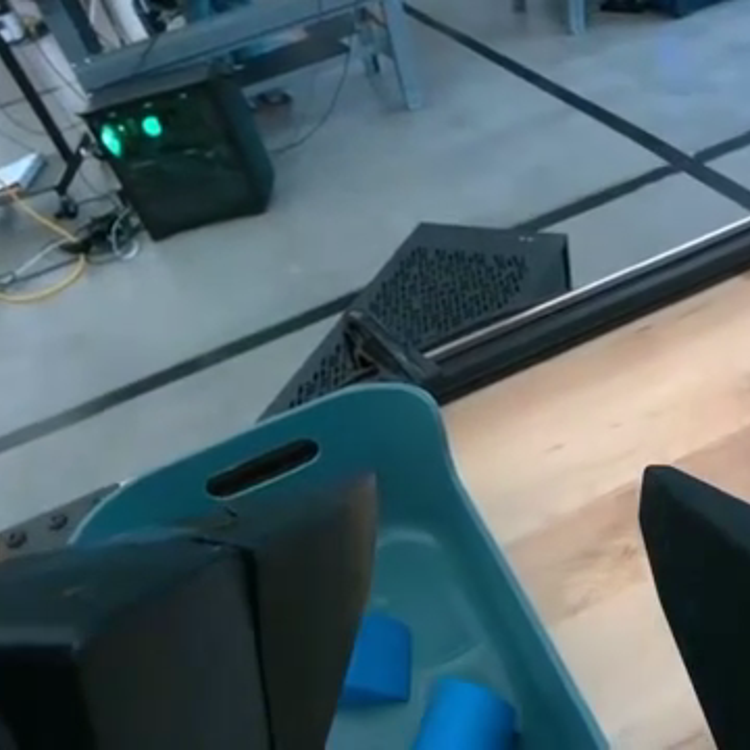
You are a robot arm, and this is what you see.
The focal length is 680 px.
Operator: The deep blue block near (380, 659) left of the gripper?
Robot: Yes.
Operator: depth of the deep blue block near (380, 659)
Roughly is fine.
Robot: The deep blue block near (380, 659) has a depth from the camera of 10 inches.
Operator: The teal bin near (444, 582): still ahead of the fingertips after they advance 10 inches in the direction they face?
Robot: No.
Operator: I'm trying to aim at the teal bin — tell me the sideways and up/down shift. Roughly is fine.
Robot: Relative to where the gripper currently aims, the teal bin lies 0 inches left and 5 inches down.
